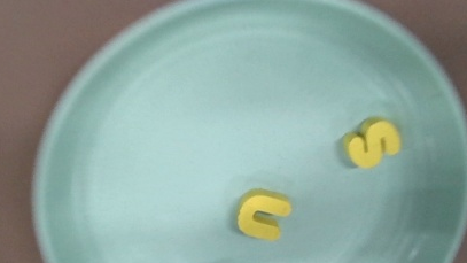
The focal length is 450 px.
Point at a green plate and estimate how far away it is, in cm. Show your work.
Location: (96, 138)
Edges: (45, 260), (462, 108)
Size in the image = √((462 − 45)² + (260 − 108)²) = 444 px
Actual size ≈ 19.5 cm
Distance from the camera = focal length × actual size / size in the image = 450 × 19.5 / 444 = 19.8 cm
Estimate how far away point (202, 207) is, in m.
0.22
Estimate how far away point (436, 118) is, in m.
0.20
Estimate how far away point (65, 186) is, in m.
0.20
